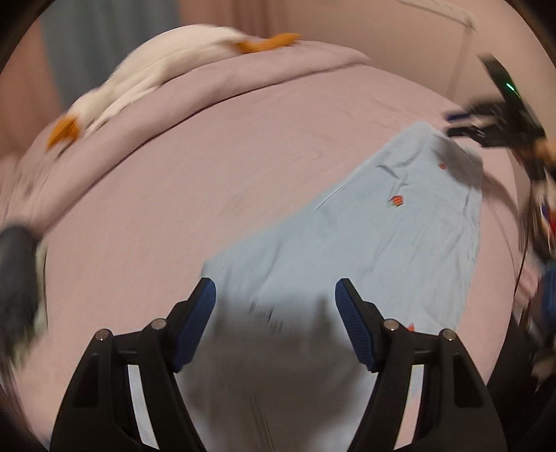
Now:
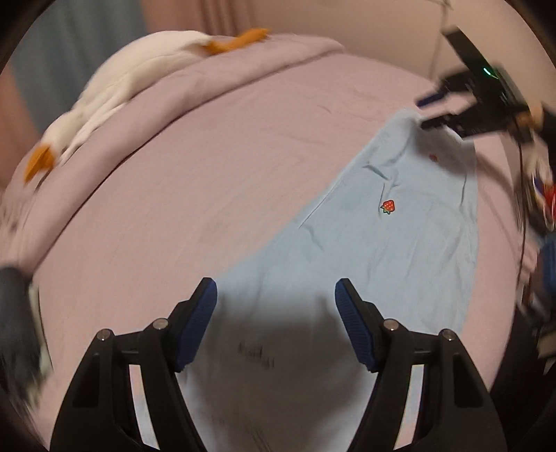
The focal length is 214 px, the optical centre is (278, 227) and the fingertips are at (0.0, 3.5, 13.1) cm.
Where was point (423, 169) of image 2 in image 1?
[431, 174]
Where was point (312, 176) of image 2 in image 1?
[329, 168]
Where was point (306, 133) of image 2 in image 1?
[327, 133]
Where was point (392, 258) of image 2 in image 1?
[397, 245]
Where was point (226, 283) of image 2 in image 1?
[243, 251]
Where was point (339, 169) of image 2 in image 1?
[355, 166]
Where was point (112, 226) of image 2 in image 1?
[133, 197]
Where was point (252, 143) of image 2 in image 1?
[277, 136]
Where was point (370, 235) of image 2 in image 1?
[379, 222]
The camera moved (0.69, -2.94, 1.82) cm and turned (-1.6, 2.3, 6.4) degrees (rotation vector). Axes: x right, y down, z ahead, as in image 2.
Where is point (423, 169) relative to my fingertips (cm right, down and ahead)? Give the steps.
Match in image 1: (431, 174)
Lens distortion: too large to triangulate
Estimated depth ≈ 24.1 cm
Right of the camera ≈ 20.1 cm
Down from the camera ≈ -8.0 cm
From the fingertips = (right, down, depth) - fingertips = (20.1, -8.0, 24.1) - (0.0, 3.5, 13.1) = (20.1, -11.5, 11.0) cm
Is that point where the fingertips would close? no
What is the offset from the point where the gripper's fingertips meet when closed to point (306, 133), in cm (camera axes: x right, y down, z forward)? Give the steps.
Match in image 1: (327, 133)
Lens distortion: too large to triangulate
Estimated depth ≈ 29.8 cm
Right of the camera ≈ 4.2 cm
Down from the camera ≈ -14.1 cm
From the fingertips = (right, down, depth) - fingertips = (4.2, -14.1, 29.8) - (0.0, 3.5, 13.1) = (4.2, -17.6, 16.7) cm
Is that point where the fingertips would close? no
